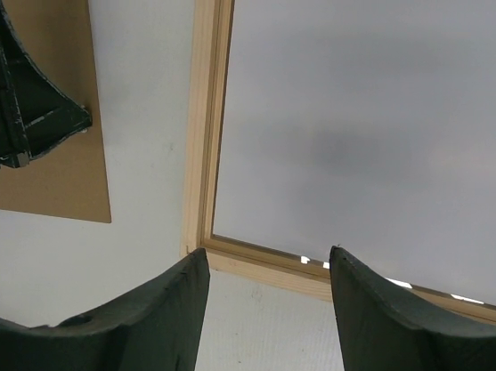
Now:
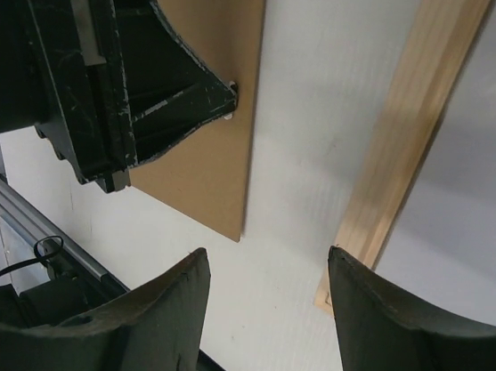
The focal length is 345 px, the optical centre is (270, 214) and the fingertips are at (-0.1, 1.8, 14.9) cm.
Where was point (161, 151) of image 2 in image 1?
[45, 150]
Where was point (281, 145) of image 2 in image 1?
[126, 148]
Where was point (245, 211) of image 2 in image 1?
[109, 201]
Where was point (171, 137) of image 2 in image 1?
[49, 142]
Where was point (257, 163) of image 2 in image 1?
[112, 163]
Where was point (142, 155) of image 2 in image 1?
[33, 152]
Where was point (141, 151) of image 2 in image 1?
[32, 150]
